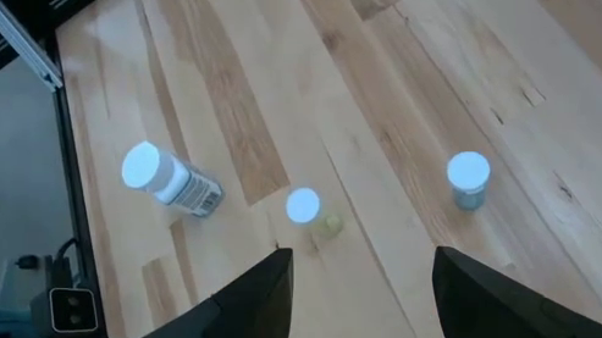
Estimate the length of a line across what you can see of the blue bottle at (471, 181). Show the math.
Physical size: about 2.4 cm
Endpoints: (448, 181), (487, 181)
Size in the image = 487 - 448 = 39 px
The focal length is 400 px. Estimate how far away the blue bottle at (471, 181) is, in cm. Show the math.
Distance from the camera = focal length * physical size / size in the image = 400 * 2.4 / 39 = 24.6 cm
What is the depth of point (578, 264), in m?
0.275
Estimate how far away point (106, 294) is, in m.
0.404
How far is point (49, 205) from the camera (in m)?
0.467
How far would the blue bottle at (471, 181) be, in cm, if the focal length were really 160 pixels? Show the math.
Distance from the camera = focal length * physical size / size in the image = 160 * 2.4 / 39 = 9.8 cm
